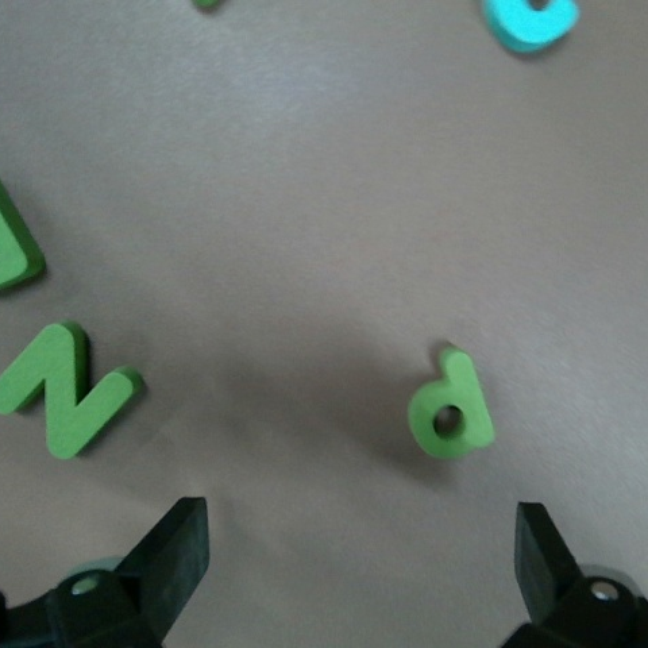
| TCP lateral offset to the small green letter @ (455, 397) | right: 3 centimeters |
| vertical fingertip jog to the small green letter @ (455, 397) in wrist frame | up: 4 centimeters |
